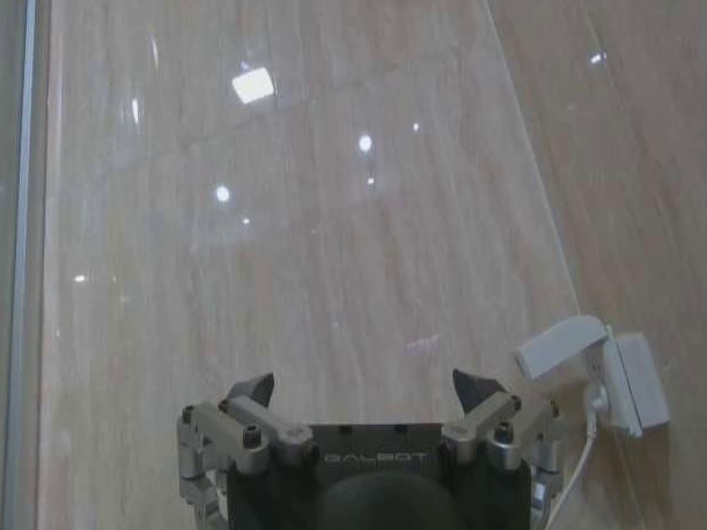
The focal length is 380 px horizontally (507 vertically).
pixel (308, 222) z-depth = 751 mm
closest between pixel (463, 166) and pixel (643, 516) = Pixel (643, 516)
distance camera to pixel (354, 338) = 678 mm
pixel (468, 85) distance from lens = 772 mm
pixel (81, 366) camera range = 751 mm
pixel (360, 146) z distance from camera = 774 mm
